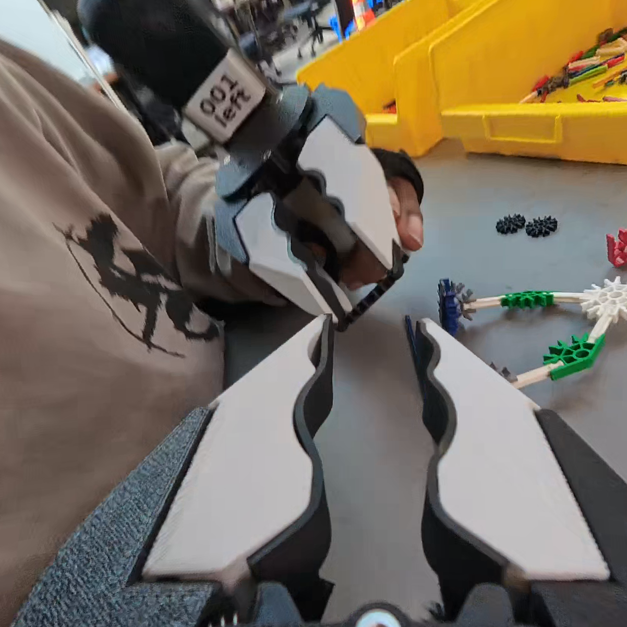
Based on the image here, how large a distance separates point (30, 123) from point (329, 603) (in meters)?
0.35

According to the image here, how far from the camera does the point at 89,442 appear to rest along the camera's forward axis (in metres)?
0.27

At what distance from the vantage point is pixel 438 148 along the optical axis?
1.652ft

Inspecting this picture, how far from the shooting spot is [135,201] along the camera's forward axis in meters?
0.40

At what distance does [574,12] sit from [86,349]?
1.949ft

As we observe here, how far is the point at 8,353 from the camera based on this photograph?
0.862 feet

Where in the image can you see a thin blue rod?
[409,338]

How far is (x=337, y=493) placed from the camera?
9.03 inches

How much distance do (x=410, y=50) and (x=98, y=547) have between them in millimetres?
492

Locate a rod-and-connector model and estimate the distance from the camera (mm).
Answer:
(617, 298), 216 mm

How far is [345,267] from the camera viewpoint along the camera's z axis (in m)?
0.26

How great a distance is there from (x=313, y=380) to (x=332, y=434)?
6.76 inches

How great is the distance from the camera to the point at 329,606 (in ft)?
0.61

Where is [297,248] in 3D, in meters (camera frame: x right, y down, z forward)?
(-0.005, -0.027, 0.192)

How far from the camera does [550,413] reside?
85mm

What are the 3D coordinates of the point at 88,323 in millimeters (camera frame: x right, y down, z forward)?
(-143, 10, 304)
